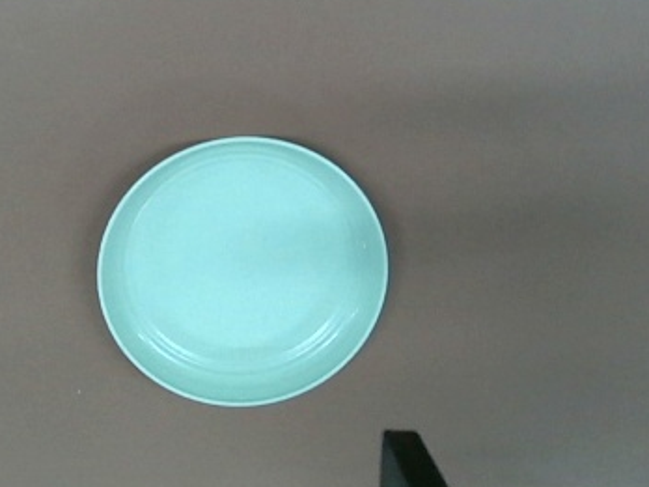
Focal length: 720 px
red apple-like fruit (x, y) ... no red apple-like fruit in this image
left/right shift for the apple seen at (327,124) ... no apple in this image
